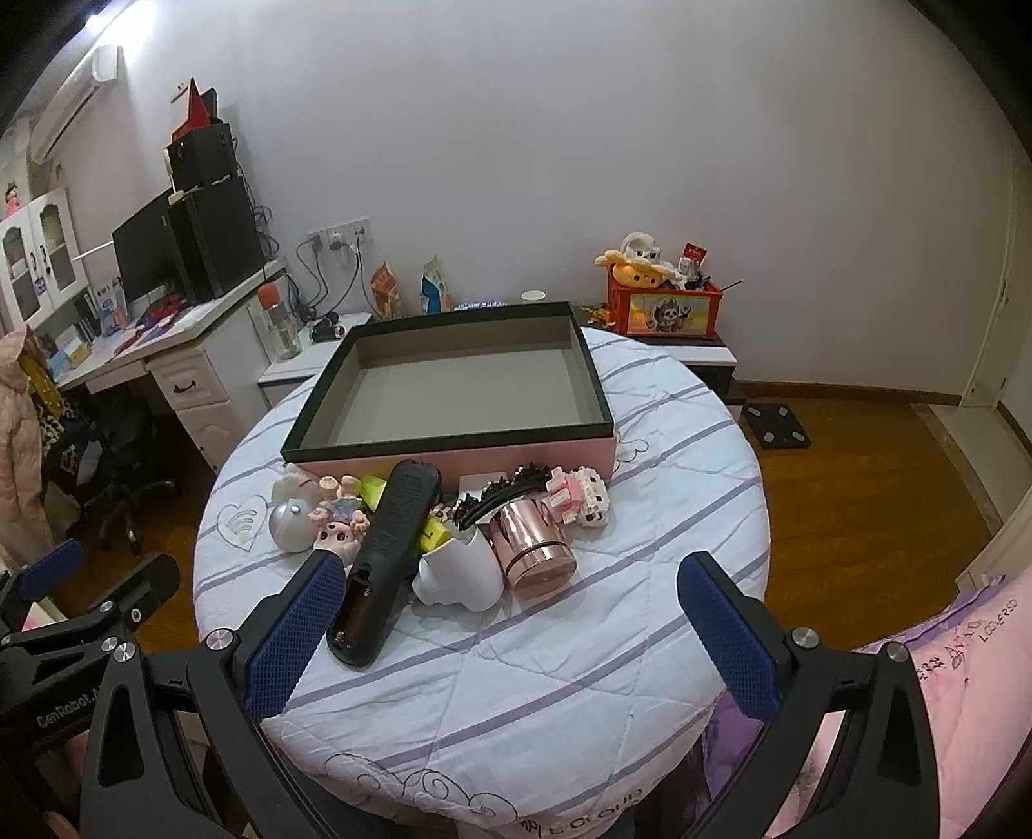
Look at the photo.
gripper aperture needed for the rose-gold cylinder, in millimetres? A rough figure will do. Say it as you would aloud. Forty-three millimetres.
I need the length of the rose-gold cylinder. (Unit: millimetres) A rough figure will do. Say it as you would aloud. Sixty-six millimetres.
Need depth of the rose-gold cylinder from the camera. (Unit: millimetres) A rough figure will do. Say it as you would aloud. Two hundred forty millimetres.
